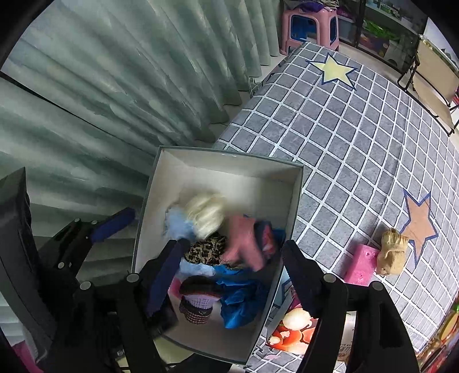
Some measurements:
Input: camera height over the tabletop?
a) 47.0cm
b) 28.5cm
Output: b) 28.5cm
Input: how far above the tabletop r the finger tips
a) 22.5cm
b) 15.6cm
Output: b) 15.6cm
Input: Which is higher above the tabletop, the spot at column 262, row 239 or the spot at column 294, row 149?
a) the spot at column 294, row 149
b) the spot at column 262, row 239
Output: b) the spot at column 262, row 239
